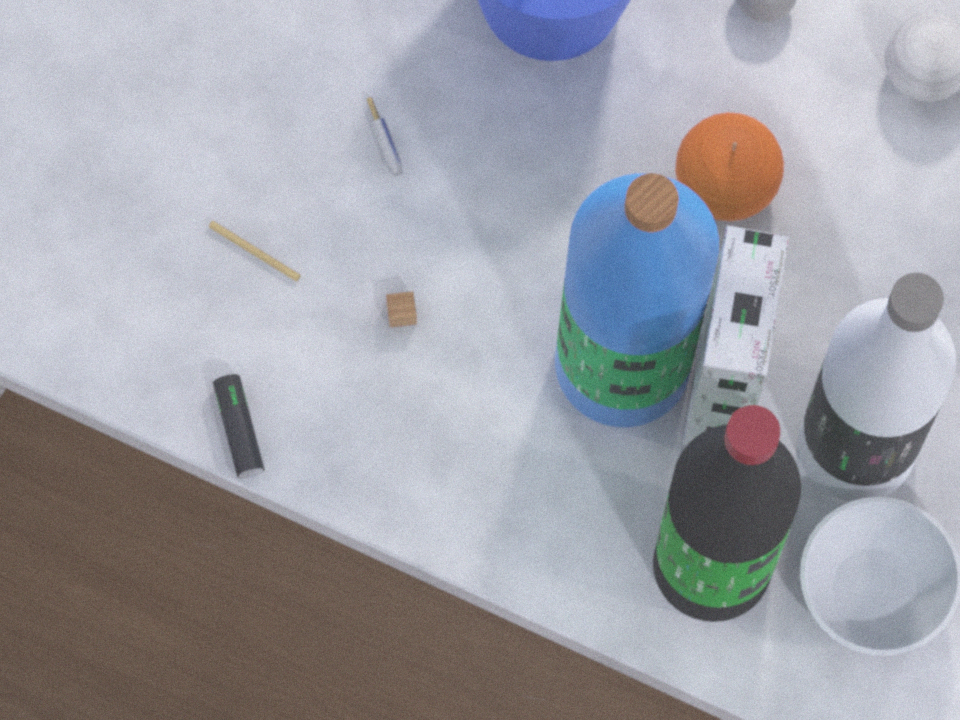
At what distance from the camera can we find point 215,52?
2.451 m

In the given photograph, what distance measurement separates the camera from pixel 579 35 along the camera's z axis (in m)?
2.388

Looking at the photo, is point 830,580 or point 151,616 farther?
point 151,616

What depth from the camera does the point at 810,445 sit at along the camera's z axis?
2325mm

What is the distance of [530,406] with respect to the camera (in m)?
2.381

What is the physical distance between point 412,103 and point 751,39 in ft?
0.753

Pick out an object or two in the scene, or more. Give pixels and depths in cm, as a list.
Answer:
- bowl [880, 576]: 234.8 cm
- cube [401, 309]: 238.1 cm

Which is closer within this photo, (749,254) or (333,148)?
(749,254)

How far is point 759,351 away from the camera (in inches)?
86.57

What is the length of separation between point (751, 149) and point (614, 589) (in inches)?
11.58

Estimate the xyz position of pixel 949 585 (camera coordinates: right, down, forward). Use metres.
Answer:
(0.294, 0.141, 2.323)

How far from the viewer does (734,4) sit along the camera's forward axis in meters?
2.467

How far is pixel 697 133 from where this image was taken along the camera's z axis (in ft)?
7.811

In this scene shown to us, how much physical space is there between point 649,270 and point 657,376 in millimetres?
163

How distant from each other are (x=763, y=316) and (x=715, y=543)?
0.143m

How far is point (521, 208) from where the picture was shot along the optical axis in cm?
242.2

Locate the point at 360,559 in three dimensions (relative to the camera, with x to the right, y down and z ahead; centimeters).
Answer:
(-10.7, 17.9, 332.4)

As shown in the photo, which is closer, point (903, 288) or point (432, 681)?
point (903, 288)
